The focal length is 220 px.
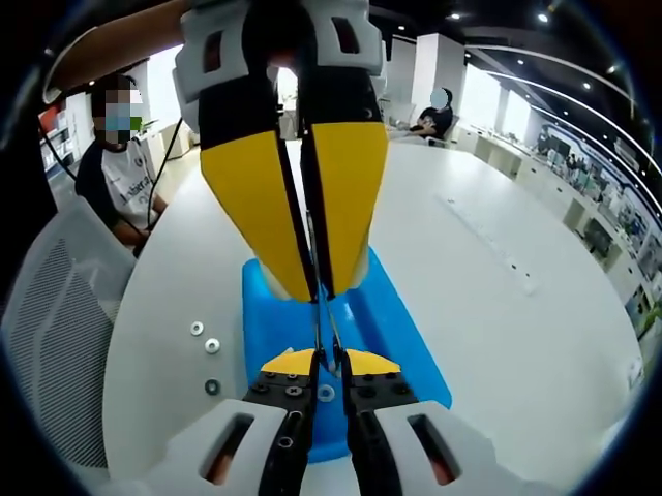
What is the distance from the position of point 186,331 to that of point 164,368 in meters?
0.05

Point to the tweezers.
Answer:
(318, 326)

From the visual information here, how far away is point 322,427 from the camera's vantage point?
0.416ft

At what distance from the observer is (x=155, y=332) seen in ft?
0.55

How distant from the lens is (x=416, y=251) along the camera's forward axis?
288 millimetres

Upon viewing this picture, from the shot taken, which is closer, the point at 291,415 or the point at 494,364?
the point at 291,415

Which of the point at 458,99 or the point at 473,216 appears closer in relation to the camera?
the point at 473,216

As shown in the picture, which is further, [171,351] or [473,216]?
[473,216]

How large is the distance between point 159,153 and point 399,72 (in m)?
4.37

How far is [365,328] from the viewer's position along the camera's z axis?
196 millimetres

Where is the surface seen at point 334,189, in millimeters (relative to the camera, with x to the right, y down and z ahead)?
(0, -15, 53)

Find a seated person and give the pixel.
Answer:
(119, 165)

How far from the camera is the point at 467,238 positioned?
0.32 metres

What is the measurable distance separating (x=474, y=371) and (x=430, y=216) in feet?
0.90

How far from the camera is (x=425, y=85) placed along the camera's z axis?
2.78 m

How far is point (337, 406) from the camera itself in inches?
5.54

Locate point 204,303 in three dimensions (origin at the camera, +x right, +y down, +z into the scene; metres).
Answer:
(-0.143, 0.057, 0.206)

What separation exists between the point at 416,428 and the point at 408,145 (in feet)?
2.99

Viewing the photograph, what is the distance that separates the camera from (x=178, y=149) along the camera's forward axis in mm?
2929
